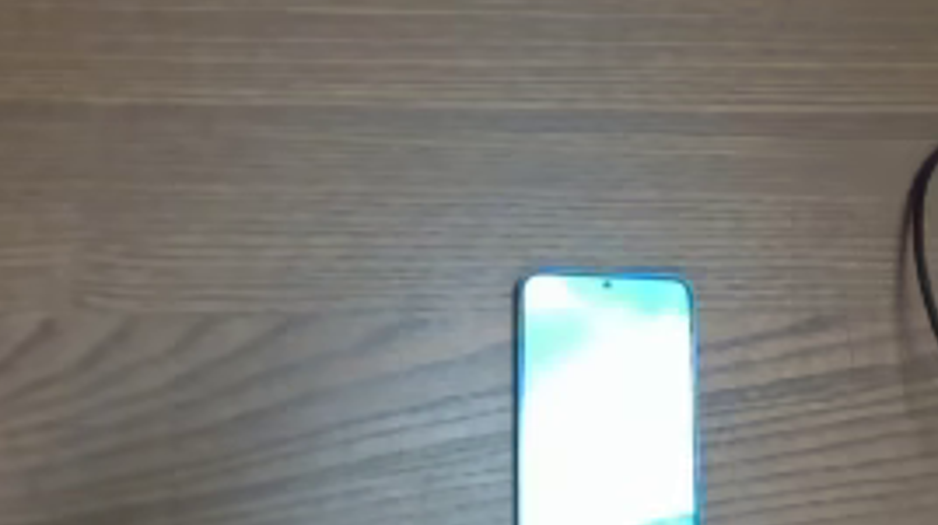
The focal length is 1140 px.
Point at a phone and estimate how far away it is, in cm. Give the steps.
Position in the image: (607, 323)
Opposite edges: (515, 468), (697, 464)
Size in the image = √((697 − 515)² + (468 − 464)²) = 182 px
Physical size ≈ 7.6 cm
Depth = focal length × physical size / size in the image = 1140 × 7.6 / 182 = 47.6 cm
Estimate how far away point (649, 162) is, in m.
0.504
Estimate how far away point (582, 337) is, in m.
0.476
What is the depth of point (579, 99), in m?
0.503
